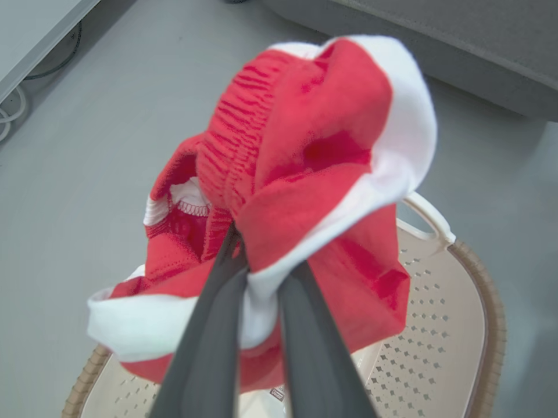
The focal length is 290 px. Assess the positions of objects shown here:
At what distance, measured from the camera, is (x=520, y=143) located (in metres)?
0.397

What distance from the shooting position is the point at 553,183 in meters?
0.379

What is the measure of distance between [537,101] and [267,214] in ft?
1.366

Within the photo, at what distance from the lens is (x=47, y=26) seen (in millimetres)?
383

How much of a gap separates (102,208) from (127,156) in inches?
3.28

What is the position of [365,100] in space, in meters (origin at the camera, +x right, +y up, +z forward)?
(0.020, 0.025, 0.065)

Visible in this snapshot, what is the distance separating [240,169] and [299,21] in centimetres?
43.7

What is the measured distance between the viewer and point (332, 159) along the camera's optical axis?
0.252 ft

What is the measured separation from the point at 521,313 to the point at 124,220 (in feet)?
1.653

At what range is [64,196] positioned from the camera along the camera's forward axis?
39.1 centimetres

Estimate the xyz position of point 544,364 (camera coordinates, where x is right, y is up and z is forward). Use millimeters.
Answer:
(293, -172, 315)

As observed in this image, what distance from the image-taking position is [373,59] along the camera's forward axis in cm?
6.5

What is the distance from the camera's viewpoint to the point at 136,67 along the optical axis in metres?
0.460

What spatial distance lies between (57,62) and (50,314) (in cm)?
42.2

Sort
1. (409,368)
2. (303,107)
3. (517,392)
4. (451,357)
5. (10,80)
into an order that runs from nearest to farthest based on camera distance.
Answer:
(303,107) < (451,357) < (409,368) < (517,392) < (10,80)

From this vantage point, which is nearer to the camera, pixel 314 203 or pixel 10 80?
pixel 314 203

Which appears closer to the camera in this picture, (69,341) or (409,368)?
(409,368)

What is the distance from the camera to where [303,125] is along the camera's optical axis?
67mm

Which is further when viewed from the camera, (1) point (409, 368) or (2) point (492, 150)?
(2) point (492, 150)

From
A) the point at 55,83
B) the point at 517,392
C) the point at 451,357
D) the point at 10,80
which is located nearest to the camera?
the point at 451,357

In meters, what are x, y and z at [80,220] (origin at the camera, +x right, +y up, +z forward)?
(-0.276, -0.016, 0.381)

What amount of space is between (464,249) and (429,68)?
0.905ft

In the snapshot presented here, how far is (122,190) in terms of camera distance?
393 millimetres
